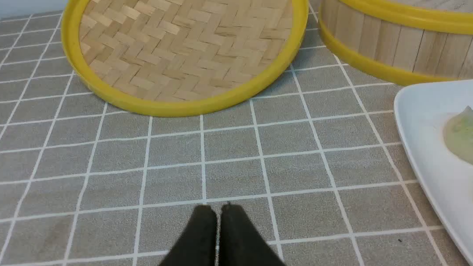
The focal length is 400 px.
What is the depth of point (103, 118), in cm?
37.8
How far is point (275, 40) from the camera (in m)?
0.41
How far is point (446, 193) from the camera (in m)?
0.27
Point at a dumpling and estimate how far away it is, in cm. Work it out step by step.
Location: (466, 128)
Opposite edges: (466, 108), (466, 161)
Size in the image = 161 − 108 = 53 px
Physical size ≈ 4.0 cm
Depth = focal length × physical size ÷ size in the image = 400 × 4.0 ÷ 53 = 30.2 cm
